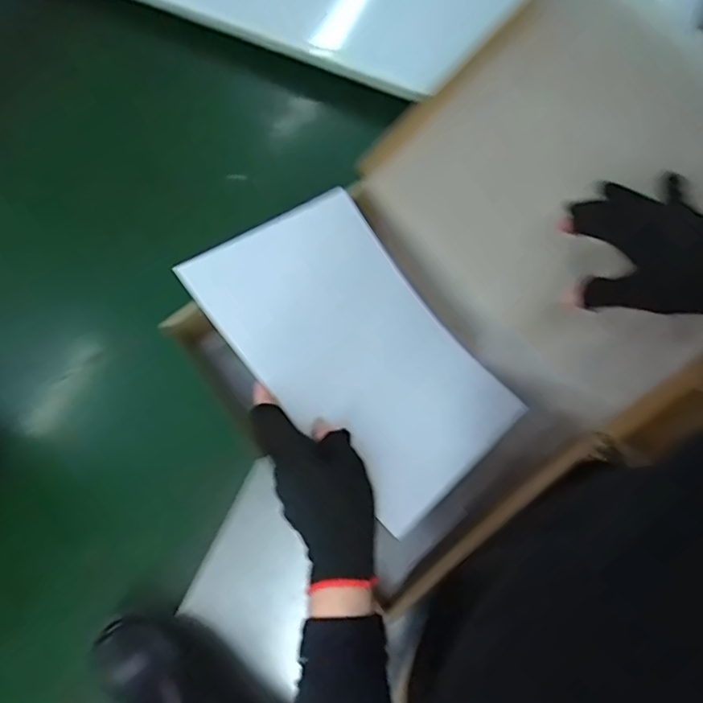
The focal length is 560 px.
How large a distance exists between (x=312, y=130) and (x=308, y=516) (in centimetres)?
75.2

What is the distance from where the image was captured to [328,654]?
36.9 centimetres

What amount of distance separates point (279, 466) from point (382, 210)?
295 mm

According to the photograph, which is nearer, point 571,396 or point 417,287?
point 571,396

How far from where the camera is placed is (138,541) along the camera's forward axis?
906 millimetres

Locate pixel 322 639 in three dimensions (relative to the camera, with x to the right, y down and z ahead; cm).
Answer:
(-1.9, 19.1, 37.4)

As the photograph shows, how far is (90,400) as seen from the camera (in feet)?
3.101

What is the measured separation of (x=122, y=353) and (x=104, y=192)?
0.959 ft

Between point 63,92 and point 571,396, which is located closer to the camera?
point 571,396

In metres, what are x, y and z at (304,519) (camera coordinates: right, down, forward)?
(-0.035, 0.125, 0.418)

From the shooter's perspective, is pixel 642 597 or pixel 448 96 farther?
pixel 448 96

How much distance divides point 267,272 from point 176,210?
60.0cm

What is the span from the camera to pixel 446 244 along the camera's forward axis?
1.797 ft

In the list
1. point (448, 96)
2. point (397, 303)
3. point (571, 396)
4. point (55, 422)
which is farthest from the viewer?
point (55, 422)

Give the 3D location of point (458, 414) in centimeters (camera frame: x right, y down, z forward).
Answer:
(9.7, 5.7, 51.0)

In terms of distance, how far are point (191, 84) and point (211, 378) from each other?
65.0 centimetres

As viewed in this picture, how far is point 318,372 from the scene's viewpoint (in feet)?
1.755

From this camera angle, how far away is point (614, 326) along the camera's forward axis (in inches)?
17.16

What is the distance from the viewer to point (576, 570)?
459 mm

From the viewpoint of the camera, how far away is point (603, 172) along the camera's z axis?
1.596 ft

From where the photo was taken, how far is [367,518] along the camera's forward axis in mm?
417

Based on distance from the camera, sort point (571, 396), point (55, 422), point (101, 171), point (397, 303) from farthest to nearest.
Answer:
point (101, 171)
point (55, 422)
point (397, 303)
point (571, 396)

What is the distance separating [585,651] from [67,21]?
1.128 m
